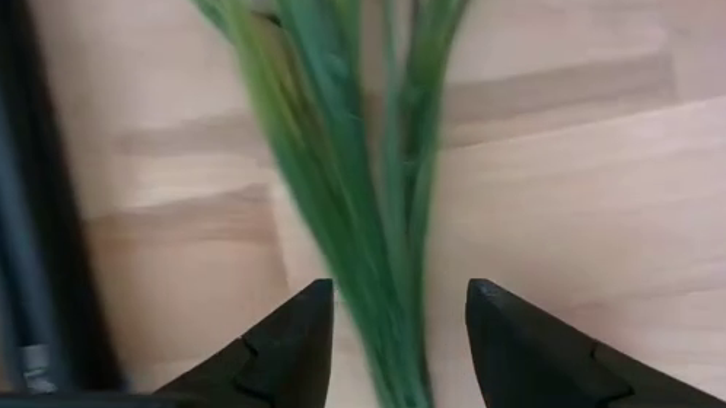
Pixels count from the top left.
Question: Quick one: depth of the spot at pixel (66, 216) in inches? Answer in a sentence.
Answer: The spot at pixel (66, 216) is at a depth of 4.9 in.

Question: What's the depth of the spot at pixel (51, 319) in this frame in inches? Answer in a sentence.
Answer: The spot at pixel (51, 319) lies at roughly 4.6 in from the camera.

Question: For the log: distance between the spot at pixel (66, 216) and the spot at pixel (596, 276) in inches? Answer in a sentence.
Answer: As the crow flies, the spot at pixel (66, 216) to the spot at pixel (596, 276) is 5.5 in.

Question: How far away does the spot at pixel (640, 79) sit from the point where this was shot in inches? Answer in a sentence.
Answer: From where the picture was taken, the spot at pixel (640, 79) is about 4.5 in away.

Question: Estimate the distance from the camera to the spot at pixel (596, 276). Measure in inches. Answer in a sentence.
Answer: In this image, the depth of the spot at pixel (596, 276) is roughly 4.7 in.

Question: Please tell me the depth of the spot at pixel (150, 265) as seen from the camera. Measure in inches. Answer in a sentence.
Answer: The camera's distance to the spot at pixel (150, 265) comes out to 5.0 in.

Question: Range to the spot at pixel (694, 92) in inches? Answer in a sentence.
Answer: Along the camera's viewing axis, the spot at pixel (694, 92) is 4.5 in out.

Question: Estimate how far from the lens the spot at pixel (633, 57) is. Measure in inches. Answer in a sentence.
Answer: From the viewpoint of this photo, the spot at pixel (633, 57) is 4.5 in away.

